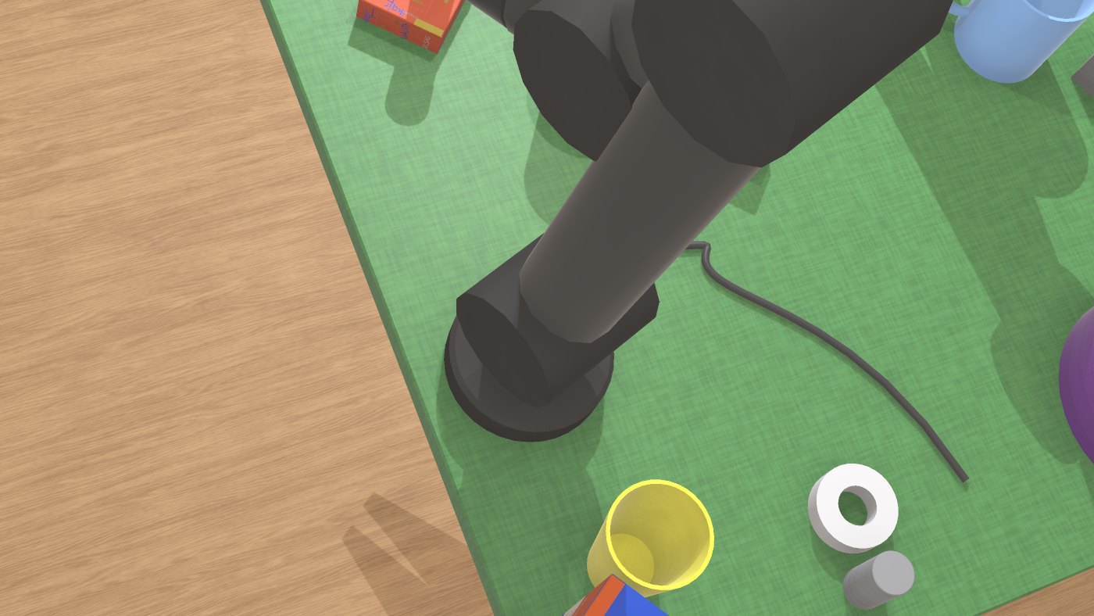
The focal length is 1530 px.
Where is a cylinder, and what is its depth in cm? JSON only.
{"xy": [878, 580], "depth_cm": 113.0}
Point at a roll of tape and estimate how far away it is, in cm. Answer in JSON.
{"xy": [873, 499], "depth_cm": 119.9}
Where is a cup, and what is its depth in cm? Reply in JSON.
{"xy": [652, 539], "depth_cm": 114.7}
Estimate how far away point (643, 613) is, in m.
0.968
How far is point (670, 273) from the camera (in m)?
1.253
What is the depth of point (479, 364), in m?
1.153
